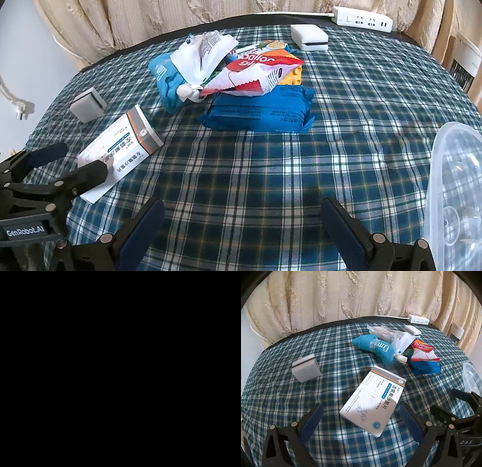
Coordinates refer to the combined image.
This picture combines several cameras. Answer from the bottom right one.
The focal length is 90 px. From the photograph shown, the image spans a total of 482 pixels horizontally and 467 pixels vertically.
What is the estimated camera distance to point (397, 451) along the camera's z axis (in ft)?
0.315

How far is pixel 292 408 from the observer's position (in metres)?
0.135

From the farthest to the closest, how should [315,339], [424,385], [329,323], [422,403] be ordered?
[329,323], [315,339], [424,385], [422,403]

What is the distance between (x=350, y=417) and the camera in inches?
4.48

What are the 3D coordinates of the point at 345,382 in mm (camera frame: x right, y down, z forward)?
(-32, 11, 172)

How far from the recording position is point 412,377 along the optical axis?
0.178 m

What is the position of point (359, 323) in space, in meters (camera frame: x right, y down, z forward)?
(-0.011, -0.234, 0.356)

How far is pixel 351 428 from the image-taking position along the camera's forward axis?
0.122 meters

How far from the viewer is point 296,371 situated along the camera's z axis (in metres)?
0.141

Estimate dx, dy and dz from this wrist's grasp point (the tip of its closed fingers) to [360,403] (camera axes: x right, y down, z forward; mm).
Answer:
(-2, 2, -6)

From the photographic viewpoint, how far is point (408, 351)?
0.209m

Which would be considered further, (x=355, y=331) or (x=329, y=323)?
(x=329, y=323)

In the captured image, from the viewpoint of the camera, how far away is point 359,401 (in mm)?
127

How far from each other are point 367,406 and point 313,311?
1.425 feet

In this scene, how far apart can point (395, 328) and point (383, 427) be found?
0.368 meters

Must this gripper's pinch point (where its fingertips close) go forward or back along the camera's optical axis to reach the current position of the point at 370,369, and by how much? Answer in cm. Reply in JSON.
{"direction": "forward", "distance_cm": 6.1}

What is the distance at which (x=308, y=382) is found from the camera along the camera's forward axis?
172 millimetres

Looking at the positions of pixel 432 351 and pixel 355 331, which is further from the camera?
pixel 355 331

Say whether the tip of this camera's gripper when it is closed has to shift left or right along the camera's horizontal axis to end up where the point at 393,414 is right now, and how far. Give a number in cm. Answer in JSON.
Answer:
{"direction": "right", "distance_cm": 4.9}

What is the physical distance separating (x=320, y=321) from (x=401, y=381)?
1.414 ft

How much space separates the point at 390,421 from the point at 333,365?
161mm

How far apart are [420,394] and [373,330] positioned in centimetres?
20.0

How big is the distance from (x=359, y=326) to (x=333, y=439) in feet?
1.223

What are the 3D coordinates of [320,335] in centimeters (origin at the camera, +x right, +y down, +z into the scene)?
(-16.1, -16.1, 30.4)

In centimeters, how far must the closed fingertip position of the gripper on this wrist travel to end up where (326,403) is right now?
6.3

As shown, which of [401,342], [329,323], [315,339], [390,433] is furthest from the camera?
[329,323]

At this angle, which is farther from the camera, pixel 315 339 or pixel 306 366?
pixel 315 339
